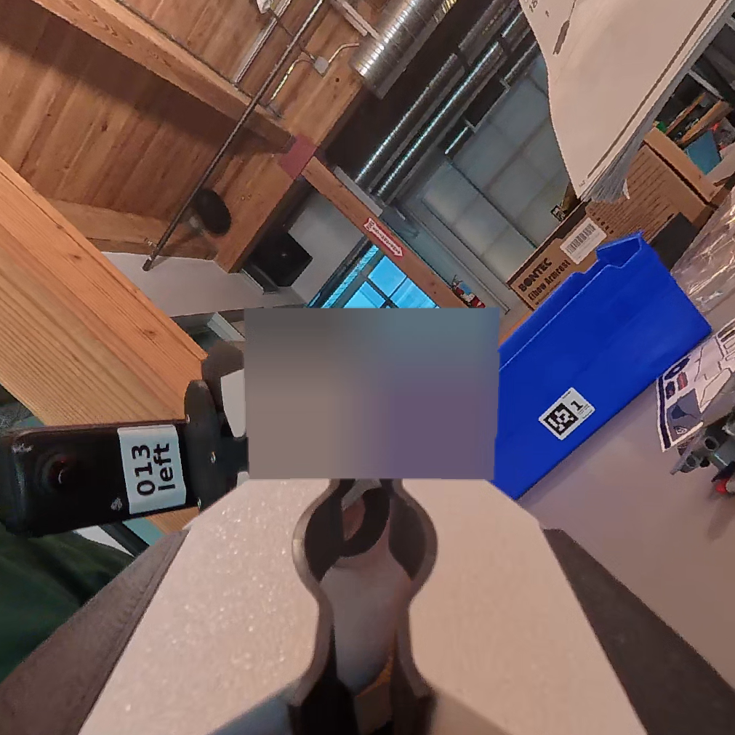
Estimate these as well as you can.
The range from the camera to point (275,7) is 4618 millimeters.
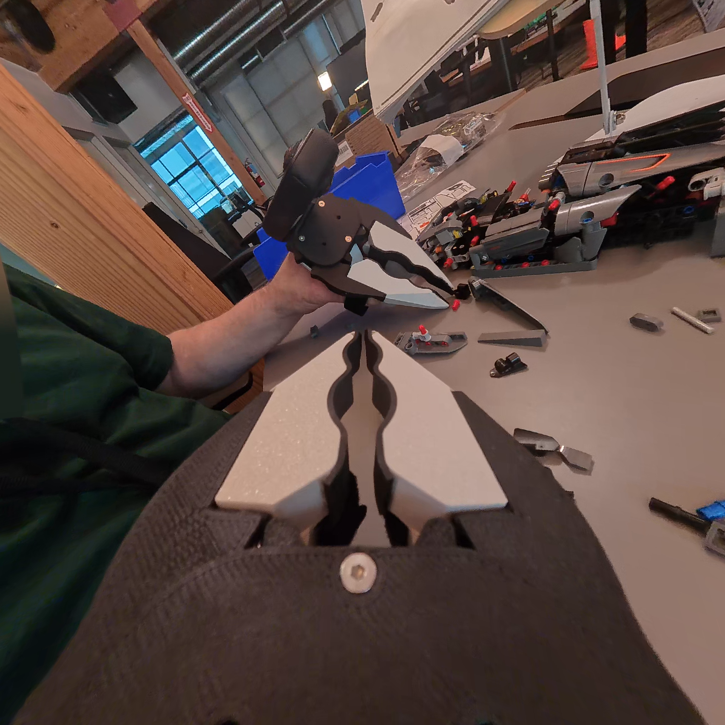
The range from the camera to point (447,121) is 631 millimeters.
